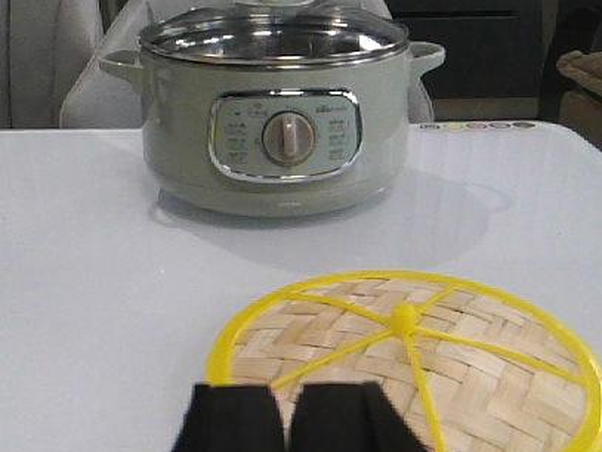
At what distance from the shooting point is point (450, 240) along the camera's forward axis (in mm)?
600

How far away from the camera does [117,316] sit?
488 mm

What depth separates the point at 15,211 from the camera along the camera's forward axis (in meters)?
0.65

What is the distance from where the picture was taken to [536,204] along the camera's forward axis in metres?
0.67

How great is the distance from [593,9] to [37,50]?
1.44m

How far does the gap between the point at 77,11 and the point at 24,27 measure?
0.524ft

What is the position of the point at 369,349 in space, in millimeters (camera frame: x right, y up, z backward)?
(36, -66, -388)

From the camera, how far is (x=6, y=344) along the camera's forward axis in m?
0.46

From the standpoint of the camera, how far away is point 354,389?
114 millimetres

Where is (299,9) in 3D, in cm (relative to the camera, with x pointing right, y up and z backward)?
(-0.1, 18.5, -63.0)

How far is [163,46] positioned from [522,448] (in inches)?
16.34

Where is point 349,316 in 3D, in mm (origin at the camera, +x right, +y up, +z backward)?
(28, -53, -422)

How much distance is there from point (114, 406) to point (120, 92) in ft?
2.09

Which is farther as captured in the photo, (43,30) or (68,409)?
(43,30)

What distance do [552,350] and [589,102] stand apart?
1.31 m

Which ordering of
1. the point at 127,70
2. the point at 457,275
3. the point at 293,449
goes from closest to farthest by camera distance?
the point at 293,449
the point at 457,275
the point at 127,70

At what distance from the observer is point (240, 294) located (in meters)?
0.52

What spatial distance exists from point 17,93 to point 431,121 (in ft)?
3.08

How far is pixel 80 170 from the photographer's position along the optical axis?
2.433 ft

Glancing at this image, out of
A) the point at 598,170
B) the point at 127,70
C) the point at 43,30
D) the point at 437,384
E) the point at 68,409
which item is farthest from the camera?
the point at 43,30

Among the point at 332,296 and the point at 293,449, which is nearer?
the point at 293,449

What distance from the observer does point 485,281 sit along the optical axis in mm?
538

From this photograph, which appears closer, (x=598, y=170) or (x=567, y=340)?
(x=567, y=340)
